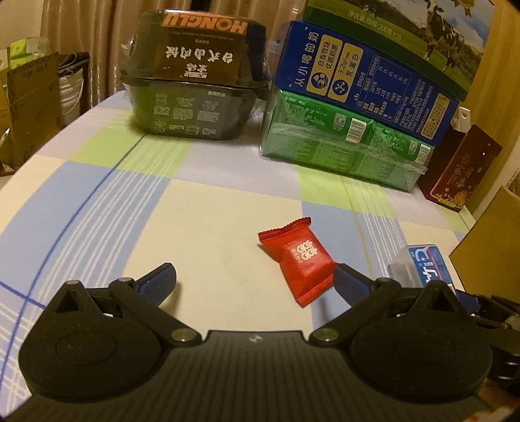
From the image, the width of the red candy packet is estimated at 3.7 centimetres.
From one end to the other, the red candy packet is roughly 6.2 centimetres.
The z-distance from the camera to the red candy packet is 17.8 centimetres.
